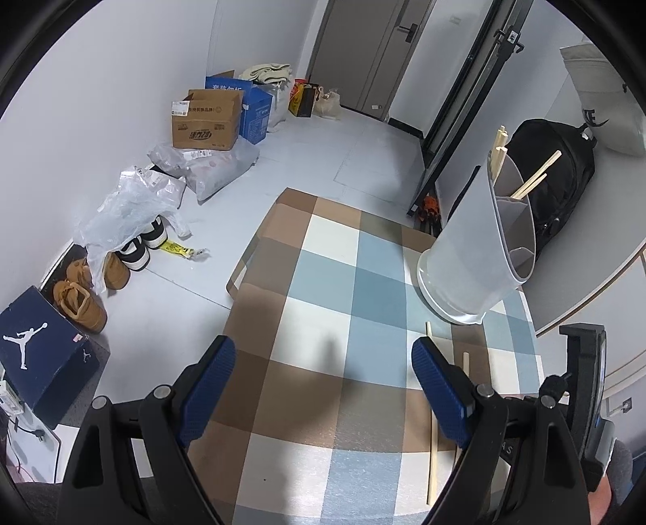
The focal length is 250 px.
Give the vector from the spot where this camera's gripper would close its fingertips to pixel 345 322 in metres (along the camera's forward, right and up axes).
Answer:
(0.099, 0.022, -0.010)

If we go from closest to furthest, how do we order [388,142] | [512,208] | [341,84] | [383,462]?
[383,462] < [512,208] < [388,142] < [341,84]

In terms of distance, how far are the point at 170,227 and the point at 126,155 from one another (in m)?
0.352

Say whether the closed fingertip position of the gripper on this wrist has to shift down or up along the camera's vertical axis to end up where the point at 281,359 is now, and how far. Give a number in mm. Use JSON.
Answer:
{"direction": "down", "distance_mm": 34}

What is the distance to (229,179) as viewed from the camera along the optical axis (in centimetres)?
89.8

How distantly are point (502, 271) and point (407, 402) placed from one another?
5.77 inches

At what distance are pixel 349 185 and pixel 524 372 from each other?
42.29 inches

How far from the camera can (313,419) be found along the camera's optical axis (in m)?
0.170

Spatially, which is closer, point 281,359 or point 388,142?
point 281,359

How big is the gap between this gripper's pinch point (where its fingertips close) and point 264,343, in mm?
84

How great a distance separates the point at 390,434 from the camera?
0.174 meters

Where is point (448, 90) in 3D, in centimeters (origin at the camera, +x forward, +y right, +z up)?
(154.9, 113.2, 165.5)

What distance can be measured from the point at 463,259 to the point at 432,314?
0.081 metres

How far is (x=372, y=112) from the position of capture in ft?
6.517

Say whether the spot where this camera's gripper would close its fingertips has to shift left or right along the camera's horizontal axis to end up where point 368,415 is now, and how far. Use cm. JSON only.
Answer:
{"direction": "right", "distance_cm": 3.9}

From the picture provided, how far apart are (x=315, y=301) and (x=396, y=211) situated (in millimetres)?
1014

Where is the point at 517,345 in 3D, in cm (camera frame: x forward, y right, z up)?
(26.9, 28.4, -10.2)

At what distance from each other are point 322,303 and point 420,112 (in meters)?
2.408

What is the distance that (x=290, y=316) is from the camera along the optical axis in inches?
8.61

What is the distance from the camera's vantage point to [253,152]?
3.265 ft

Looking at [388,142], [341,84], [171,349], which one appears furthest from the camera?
[341,84]

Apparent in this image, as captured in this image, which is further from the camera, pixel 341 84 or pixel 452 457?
pixel 341 84

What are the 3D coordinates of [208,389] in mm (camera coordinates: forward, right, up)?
(78, -42, -42)

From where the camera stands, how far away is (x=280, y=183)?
3.310ft

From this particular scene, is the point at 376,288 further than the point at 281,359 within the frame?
Yes

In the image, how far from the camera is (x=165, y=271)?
643 mm

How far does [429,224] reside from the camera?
40.93 inches
